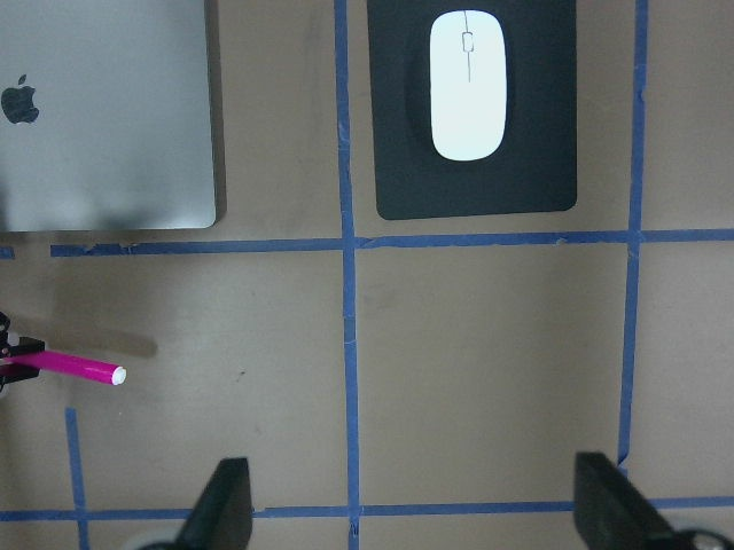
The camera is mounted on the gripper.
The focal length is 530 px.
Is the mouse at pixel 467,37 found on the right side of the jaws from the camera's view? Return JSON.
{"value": true}
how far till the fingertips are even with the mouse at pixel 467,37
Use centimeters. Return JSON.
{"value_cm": 26.5}
